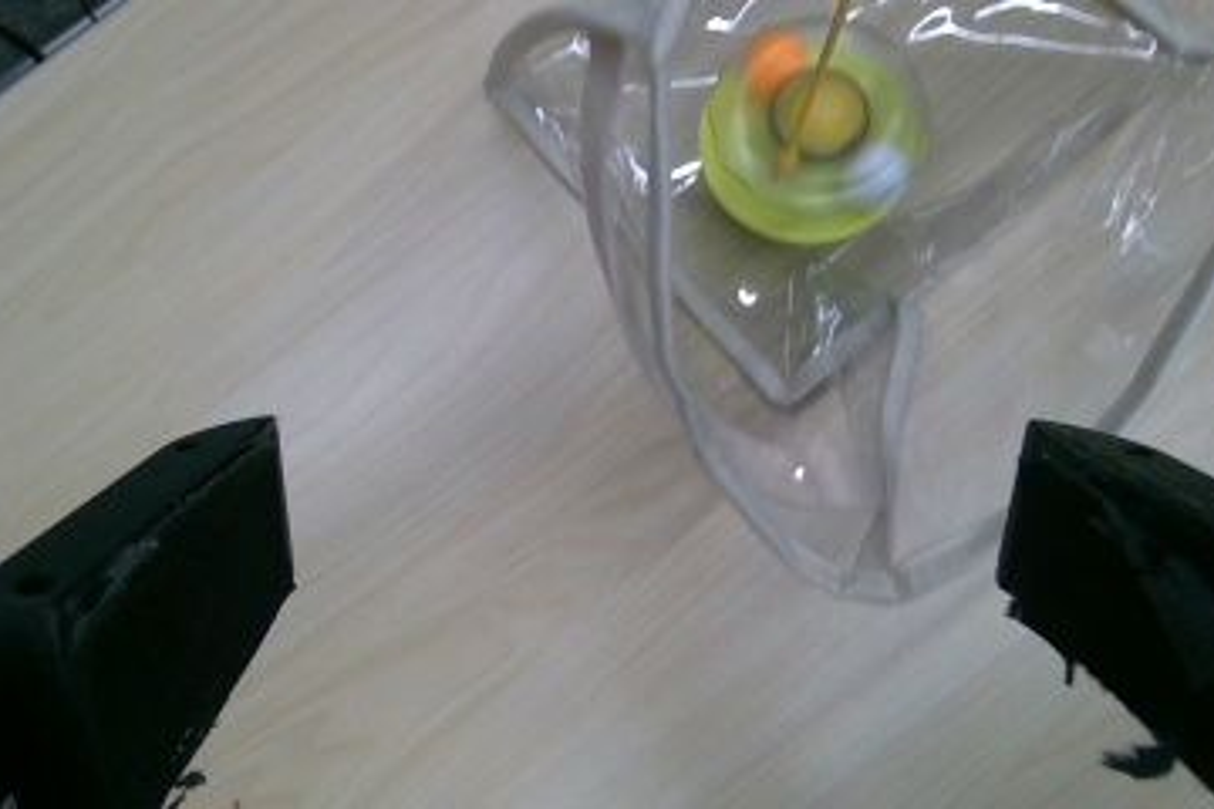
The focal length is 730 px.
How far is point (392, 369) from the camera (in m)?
0.336
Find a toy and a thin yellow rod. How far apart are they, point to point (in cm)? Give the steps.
Toy: at (811, 116), depth ≈ 27.8 cm
Thin yellow rod: at (787, 160), depth ≈ 28.0 cm
Gap across the image ≈ 1.8 cm
Depth gap = 28.0 - 27.8 = 0.2 cm
Distance = √(gap across the image² + depth gap²) = √(1.8² + 0.2²) = 1.8 cm
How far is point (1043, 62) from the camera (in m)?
0.332
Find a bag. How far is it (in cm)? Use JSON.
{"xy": [858, 362], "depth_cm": 32.0}
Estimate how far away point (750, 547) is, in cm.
31.7
